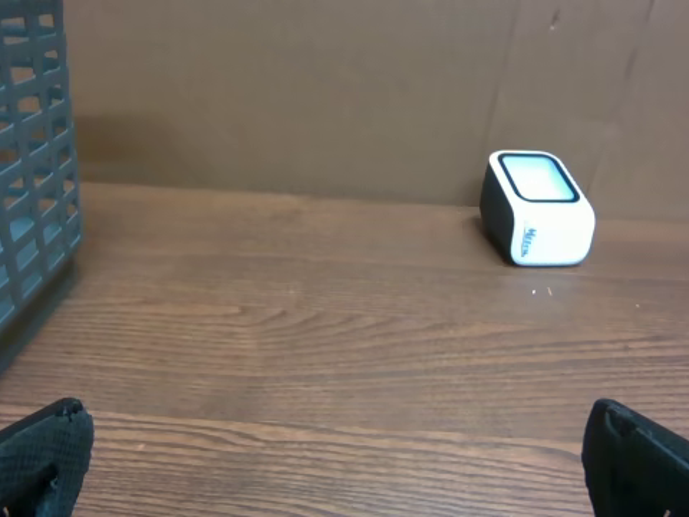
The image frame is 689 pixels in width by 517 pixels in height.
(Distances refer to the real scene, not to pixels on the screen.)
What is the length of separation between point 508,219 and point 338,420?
0.948 ft

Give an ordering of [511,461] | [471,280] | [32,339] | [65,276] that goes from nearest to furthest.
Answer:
[511,461] → [32,339] → [65,276] → [471,280]

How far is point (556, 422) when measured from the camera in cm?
31.5

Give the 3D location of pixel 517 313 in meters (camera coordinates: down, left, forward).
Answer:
(0.050, -0.156, 0.423)

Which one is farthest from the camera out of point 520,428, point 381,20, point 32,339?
point 381,20

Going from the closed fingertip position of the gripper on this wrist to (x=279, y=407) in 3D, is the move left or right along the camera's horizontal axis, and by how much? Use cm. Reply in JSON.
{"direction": "left", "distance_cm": 4.1}

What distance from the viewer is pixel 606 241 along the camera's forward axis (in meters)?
0.561

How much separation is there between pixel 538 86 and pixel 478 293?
0.278 m

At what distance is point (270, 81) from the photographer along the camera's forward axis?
565mm

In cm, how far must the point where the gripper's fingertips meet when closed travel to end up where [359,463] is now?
20.5

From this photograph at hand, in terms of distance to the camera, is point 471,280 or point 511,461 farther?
point 471,280

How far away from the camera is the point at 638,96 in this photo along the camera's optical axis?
1.820 ft

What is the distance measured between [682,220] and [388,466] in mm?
578

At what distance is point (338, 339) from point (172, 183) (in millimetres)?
388

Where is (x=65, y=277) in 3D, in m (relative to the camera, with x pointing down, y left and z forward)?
(0.017, 0.245, 0.399)

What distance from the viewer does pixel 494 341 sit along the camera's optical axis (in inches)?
15.21

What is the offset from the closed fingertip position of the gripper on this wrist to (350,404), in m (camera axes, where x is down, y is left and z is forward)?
(0.065, -0.008, 0.222)

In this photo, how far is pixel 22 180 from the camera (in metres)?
0.304

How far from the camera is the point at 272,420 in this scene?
0.990ft

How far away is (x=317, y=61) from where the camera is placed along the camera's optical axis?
0.551 metres

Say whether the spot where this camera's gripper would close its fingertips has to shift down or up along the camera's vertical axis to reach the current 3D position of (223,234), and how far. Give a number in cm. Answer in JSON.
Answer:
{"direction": "up", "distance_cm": 6.0}

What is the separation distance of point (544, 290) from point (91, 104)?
586 mm

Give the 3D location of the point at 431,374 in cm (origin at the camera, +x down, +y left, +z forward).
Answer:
(8.6, -6.4, 34.8)

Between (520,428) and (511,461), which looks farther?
(520,428)

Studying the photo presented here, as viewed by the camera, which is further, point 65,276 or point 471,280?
point 471,280

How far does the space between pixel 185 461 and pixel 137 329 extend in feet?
0.450

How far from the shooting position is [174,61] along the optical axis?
1.837 feet
